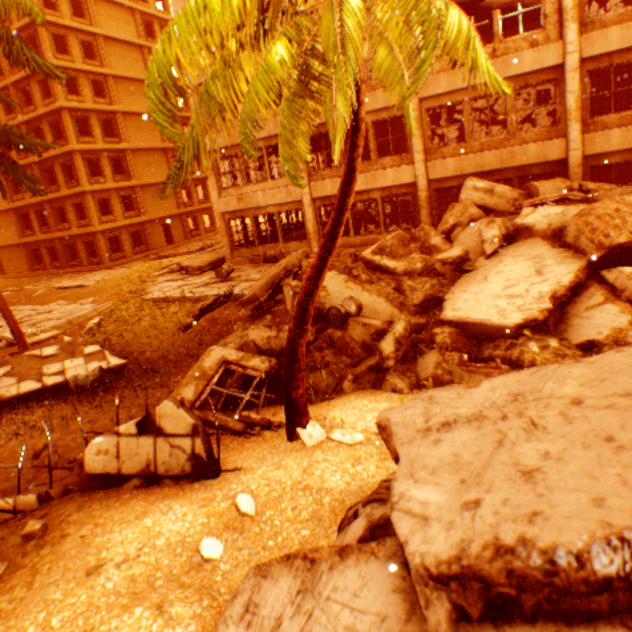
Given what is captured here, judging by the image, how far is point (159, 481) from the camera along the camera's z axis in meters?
6.11

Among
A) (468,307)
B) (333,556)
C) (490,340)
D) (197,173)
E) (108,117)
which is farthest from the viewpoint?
(197,173)

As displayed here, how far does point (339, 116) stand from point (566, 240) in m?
6.38

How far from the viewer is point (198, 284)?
1772 cm

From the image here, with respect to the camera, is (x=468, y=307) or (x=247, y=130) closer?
(x=247, y=130)

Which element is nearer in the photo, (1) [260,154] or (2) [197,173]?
(1) [260,154]

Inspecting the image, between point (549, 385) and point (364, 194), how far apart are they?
14.9 meters

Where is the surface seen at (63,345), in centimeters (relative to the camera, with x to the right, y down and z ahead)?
(-803, 90, 1314)

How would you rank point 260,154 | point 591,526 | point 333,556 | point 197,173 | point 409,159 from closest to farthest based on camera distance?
1. point 591,526
2. point 333,556
3. point 409,159
4. point 260,154
5. point 197,173

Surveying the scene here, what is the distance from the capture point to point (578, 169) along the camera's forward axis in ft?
47.1

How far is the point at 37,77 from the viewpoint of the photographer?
29118mm

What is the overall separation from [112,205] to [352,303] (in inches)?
1187

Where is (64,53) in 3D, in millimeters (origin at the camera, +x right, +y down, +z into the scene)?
(-21696, -22631, 33457)

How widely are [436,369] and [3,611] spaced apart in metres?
7.37

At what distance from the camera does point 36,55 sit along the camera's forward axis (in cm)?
945

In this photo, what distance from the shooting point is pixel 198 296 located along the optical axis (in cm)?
1603

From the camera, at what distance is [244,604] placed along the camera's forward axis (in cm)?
352

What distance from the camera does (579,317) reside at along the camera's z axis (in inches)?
348

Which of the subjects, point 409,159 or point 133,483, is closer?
point 133,483

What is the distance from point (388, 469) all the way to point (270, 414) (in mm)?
2512

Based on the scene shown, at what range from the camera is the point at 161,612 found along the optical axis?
13.2 feet

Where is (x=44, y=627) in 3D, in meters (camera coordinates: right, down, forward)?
(-2.63, 2.97, 4.25)

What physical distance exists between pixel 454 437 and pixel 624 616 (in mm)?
1540
